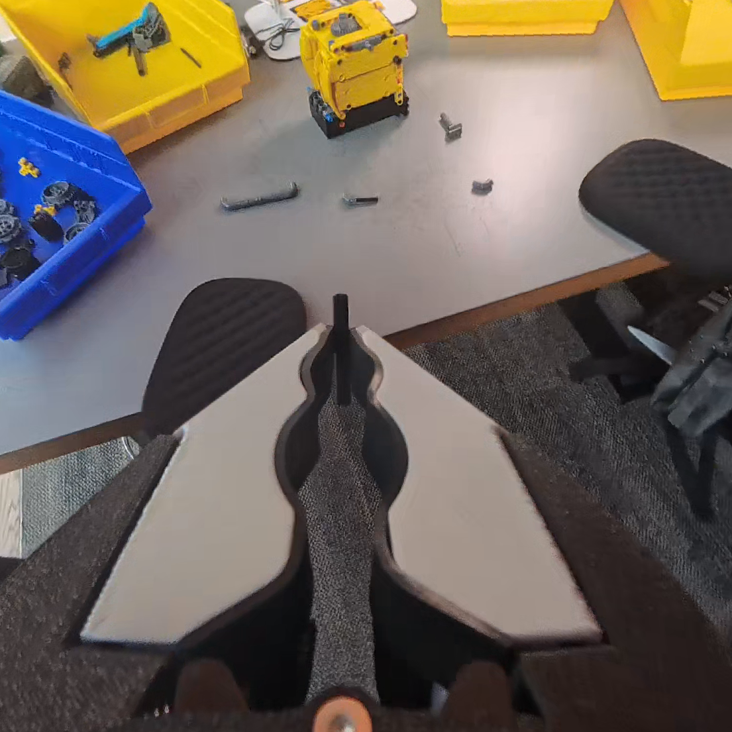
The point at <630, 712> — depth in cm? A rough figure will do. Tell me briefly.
From the viewpoint of this photo, the point at <630, 712> is 6 centimeters away.

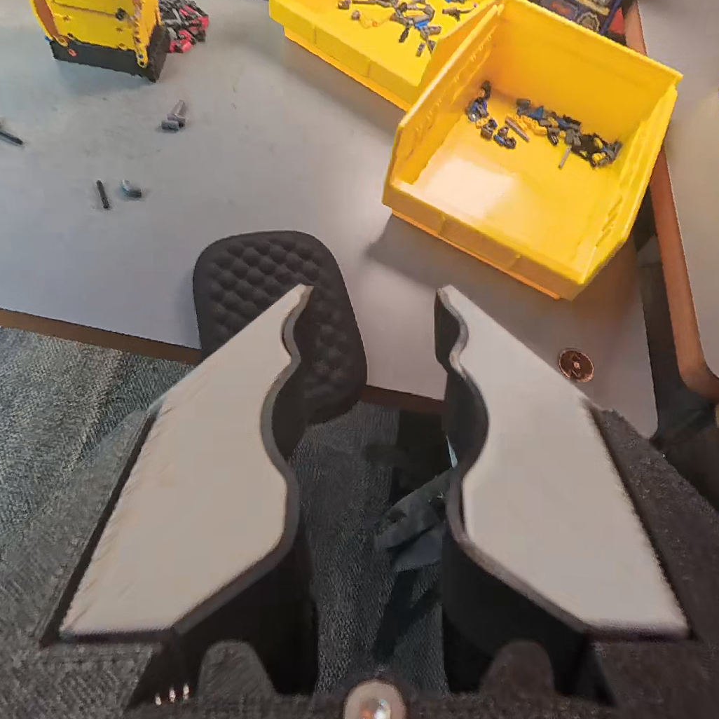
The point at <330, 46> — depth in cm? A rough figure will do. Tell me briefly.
From the viewpoint of this photo, the point at <330, 46> is 62 centimeters away.

